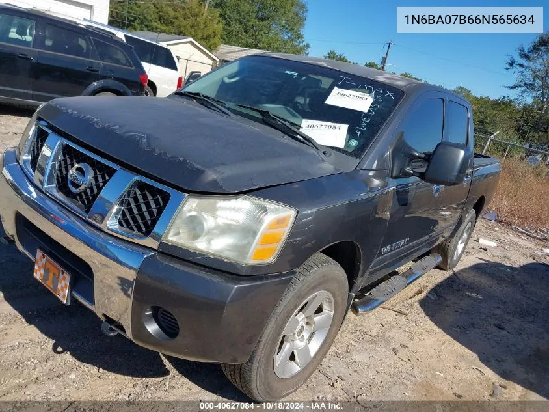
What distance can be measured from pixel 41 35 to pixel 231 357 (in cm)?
774

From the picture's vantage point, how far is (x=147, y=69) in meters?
12.2

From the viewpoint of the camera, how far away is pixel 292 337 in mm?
2557

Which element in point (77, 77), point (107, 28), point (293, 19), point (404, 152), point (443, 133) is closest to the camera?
point (404, 152)

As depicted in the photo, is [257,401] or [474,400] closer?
[257,401]

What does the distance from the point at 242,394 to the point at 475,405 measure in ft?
5.15

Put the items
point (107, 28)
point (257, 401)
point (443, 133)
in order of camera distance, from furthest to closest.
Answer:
point (107, 28)
point (443, 133)
point (257, 401)

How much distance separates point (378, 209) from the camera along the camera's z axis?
2.84 meters

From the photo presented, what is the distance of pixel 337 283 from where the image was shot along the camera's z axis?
265 centimetres

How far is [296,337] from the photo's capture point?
260cm

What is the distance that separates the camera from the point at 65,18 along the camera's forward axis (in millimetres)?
8959

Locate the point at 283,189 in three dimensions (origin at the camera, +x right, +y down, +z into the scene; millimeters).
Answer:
(44, -76, 2266)

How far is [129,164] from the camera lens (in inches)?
86.3

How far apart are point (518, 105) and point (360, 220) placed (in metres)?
31.6

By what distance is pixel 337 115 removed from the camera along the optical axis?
312cm

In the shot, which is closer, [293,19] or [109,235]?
[109,235]

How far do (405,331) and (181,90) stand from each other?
262 centimetres

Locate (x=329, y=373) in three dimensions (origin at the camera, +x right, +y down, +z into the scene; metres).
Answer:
(0.35, 1.07, 3.10)

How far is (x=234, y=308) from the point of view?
2025mm

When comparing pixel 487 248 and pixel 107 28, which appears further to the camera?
pixel 107 28

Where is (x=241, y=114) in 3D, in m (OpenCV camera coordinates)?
(-0.22, -0.60, 3.16)

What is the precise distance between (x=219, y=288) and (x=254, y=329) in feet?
0.96

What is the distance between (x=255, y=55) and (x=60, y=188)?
7.21 ft
